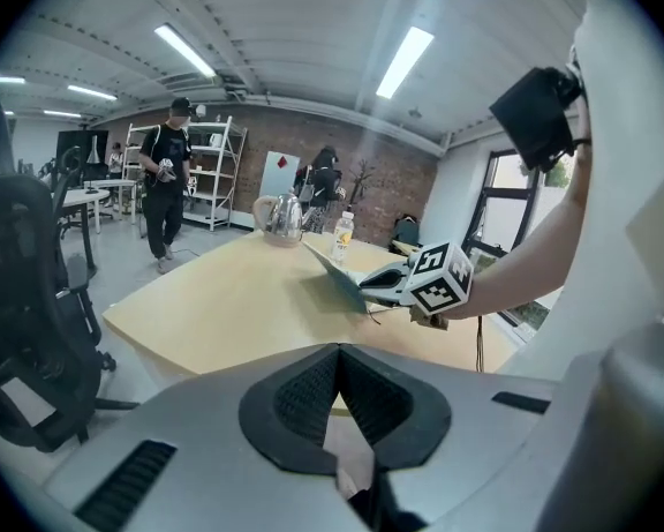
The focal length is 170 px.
Query: Tell me: the surface at <419, 274> or the surface at <402, 192>, which is nearer the camera?
Result: The surface at <419, 274>
Query: The surface at <370, 197> is how far from the camera?
Result: 3.09 m
Query: Camera-to-surface at <253, 115> range?
Result: 2.44 m
Query: Depth to the surface at <428, 184>, please.
Result: 2.98 m
Query: How long would a straight line from the surface at <370, 197> to the surface at <253, 115> be?
Result: 2.73 m
Query: Find the distance between the surface at <487, 182> and the camera.
Result: 1.94 m
Query: What distance separates the surface at <428, 184> from the surface at <201, 185>?
Result: 4.46 m
